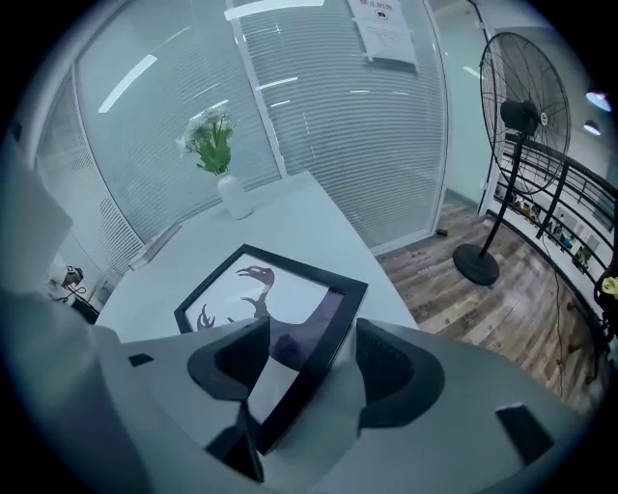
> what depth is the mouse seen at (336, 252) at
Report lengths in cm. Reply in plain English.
I can't find the mouse in this picture.
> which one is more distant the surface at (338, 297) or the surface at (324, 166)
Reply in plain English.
It would be the surface at (324, 166).
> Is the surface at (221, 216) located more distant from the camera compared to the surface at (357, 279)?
yes
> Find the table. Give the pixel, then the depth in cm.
(283, 217), 32.1 cm
